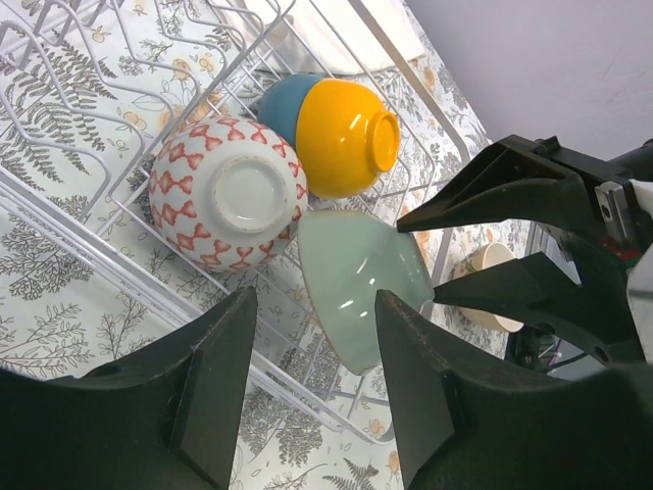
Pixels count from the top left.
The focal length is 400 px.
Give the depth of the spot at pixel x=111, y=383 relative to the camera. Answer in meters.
approx. 0.061 m
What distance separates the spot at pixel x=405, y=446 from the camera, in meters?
approx. 0.100 m
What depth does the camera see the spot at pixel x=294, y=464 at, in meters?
approx. 0.332 m
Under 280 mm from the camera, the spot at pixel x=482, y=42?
no
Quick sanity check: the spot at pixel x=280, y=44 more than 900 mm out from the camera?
no
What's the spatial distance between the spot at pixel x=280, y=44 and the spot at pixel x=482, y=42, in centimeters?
approx. 44.3 cm
